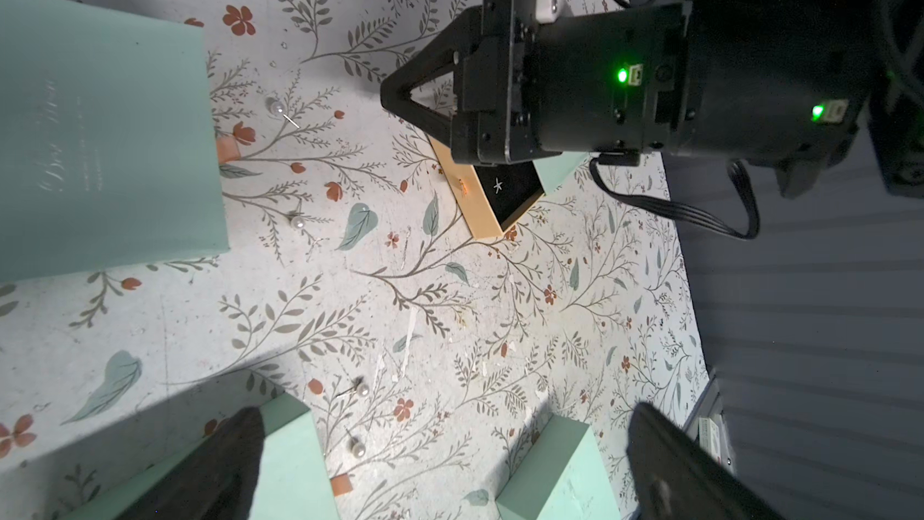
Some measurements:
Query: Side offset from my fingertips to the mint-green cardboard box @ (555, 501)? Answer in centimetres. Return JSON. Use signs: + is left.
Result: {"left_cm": -8.2}
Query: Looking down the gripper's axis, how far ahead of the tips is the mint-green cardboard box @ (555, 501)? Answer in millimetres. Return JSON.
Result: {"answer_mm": 90}
